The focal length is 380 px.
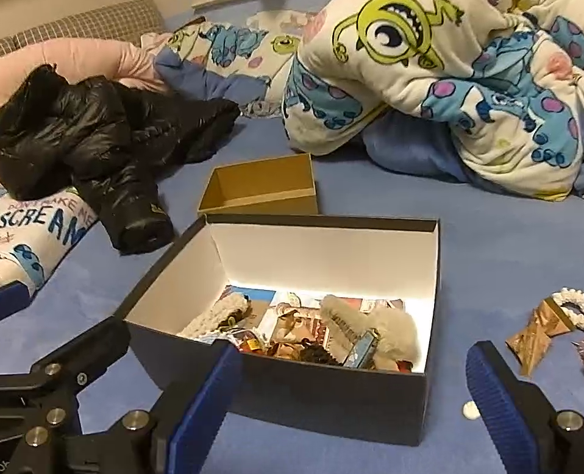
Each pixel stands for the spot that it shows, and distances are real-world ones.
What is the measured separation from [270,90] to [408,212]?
2.606ft

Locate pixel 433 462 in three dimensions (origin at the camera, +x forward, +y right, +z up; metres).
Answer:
(0.276, 0.121, -0.206)

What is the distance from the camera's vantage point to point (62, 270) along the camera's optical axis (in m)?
0.663

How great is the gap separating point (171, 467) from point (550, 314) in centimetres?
41.8

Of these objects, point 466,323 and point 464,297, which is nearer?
point 466,323

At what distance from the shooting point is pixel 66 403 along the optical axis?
0.098m

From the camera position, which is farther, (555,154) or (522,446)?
(555,154)

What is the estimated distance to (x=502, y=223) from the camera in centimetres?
54.4

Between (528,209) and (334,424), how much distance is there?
503 millimetres

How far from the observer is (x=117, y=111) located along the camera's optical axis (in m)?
0.760

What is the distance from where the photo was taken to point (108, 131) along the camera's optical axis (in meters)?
0.734

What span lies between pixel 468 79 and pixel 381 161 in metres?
0.258

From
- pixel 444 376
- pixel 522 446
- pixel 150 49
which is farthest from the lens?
pixel 150 49

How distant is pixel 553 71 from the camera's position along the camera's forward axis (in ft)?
1.735

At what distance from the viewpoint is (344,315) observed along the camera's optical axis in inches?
14.60

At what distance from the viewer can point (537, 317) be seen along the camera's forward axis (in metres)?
0.359

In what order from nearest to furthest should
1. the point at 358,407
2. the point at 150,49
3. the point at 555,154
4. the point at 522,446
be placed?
1. the point at 522,446
2. the point at 358,407
3. the point at 555,154
4. the point at 150,49

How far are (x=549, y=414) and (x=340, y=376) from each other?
20.3 centimetres

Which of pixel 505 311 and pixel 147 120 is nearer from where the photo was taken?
pixel 505 311

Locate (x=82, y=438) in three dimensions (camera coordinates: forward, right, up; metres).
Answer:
(0.073, -0.054, -0.048)

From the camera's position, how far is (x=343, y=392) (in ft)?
0.884

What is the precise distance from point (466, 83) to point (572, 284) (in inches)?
15.05

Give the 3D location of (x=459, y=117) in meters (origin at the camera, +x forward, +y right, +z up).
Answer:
(0.564, 0.277, 0.206)
